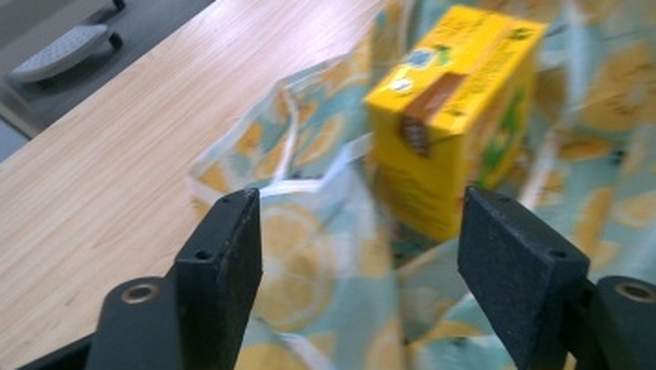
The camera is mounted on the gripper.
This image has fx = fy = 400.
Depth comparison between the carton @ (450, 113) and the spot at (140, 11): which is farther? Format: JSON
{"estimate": "spot at (140, 11)"}
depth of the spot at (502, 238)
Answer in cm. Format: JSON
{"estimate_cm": 8.4}
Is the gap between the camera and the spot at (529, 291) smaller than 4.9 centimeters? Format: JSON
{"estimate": false}
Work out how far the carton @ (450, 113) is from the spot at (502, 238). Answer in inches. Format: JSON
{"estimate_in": 2.5}
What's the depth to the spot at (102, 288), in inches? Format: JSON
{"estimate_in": 10.3}
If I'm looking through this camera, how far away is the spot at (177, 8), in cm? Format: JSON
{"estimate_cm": 168.4}
